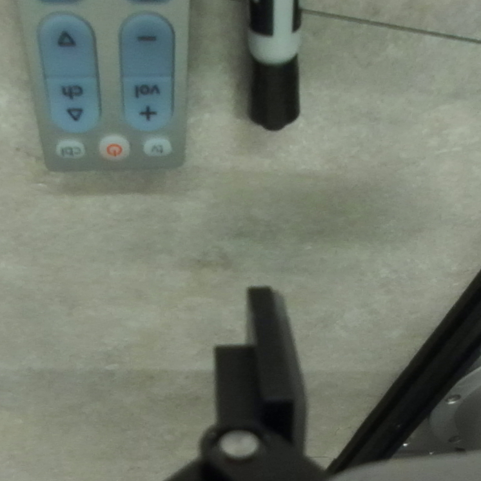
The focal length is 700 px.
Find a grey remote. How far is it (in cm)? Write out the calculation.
Position in the image: (110, 76)
Edges: (27, 58), (187, 58)
Size in pixels = 187 - 27 = 160 px
True size ≈ 4.6 cm
Distance from the camera = focal length * true size / size in pixels = 700 * 4.6 / 160 = 20.1 cm
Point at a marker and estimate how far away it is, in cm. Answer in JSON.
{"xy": [274, 23], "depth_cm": 20.4}
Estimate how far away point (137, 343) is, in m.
0.347
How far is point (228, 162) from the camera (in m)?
0.265
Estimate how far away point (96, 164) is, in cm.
23.3
